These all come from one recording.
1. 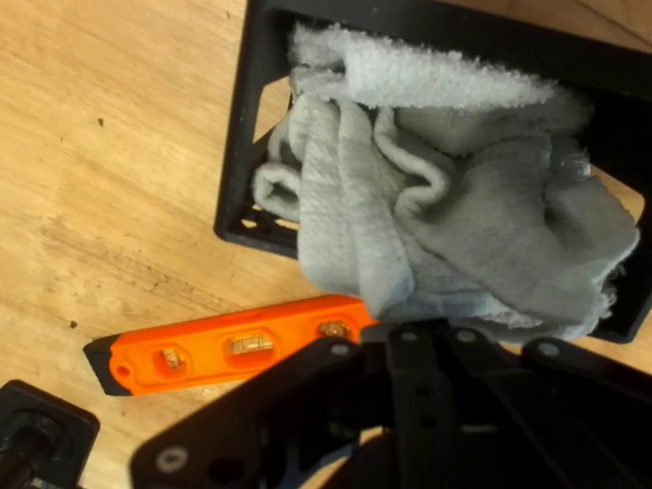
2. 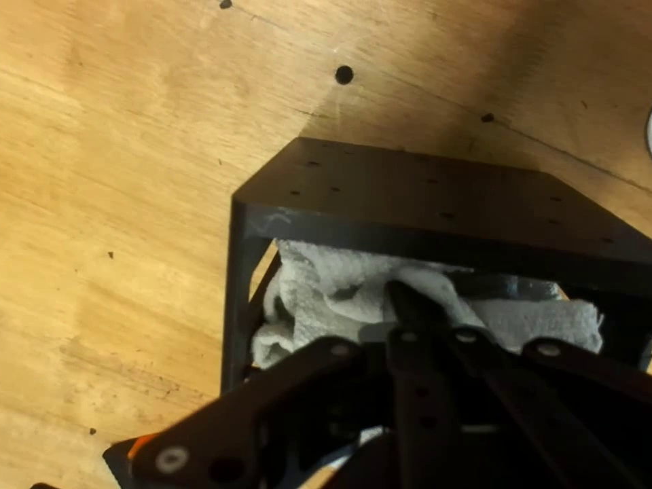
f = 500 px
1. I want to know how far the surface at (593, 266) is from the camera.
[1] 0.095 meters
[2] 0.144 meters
2
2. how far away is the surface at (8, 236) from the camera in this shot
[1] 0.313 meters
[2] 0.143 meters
1
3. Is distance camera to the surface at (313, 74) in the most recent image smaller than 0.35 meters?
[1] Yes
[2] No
1
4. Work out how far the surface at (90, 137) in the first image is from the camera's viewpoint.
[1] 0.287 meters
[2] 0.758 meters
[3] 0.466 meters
1
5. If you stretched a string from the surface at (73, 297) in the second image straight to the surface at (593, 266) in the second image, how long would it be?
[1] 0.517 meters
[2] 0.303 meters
2
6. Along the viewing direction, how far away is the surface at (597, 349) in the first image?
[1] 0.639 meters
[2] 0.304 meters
2
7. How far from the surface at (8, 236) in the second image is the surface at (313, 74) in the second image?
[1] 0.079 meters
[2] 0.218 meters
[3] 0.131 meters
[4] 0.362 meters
2
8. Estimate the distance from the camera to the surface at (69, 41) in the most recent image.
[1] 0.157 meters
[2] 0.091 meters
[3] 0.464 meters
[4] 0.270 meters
4
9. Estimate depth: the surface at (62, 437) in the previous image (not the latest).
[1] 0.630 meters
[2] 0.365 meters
2
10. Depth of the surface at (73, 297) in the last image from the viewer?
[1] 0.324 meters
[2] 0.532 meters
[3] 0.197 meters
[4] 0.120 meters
1
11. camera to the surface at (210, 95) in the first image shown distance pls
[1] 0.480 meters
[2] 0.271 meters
2
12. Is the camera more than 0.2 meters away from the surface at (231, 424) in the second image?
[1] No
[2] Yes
1
